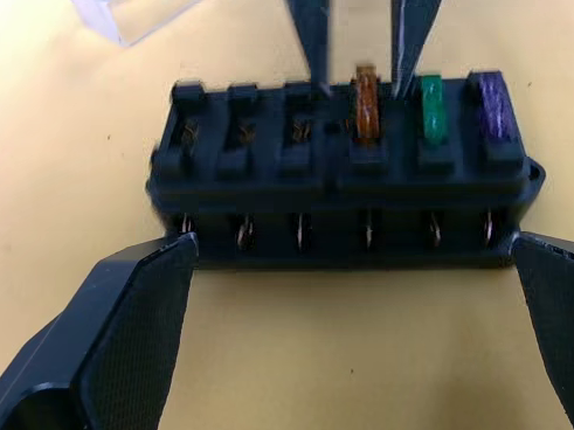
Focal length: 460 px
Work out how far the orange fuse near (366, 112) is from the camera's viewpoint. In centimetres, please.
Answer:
Roughly 10.5 centimetres.
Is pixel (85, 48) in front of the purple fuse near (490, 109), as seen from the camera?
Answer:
No
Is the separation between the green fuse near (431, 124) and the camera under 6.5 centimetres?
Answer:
No
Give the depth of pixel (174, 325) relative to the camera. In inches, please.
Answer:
3.5 inches, roughly.
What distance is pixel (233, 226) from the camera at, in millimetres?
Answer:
About 118 millimetres.
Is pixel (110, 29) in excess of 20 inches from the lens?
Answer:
No
